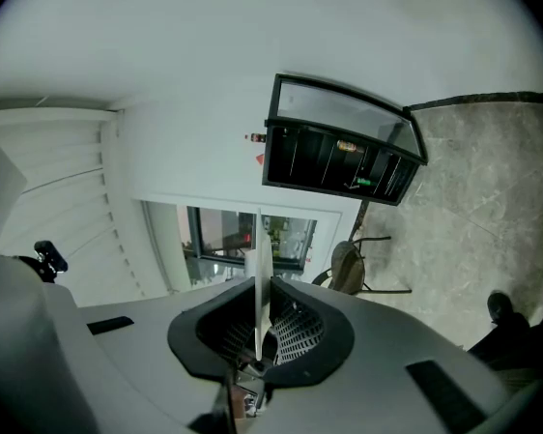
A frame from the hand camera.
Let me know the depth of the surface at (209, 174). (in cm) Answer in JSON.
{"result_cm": 114.0}
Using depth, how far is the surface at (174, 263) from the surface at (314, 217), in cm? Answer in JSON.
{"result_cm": 205.3}
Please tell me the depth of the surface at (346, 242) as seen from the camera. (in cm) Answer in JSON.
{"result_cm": 100.6}
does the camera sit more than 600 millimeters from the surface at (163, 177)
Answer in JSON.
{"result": true}
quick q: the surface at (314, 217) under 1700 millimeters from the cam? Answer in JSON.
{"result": true}
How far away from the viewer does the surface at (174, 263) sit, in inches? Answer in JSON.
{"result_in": 74.8}
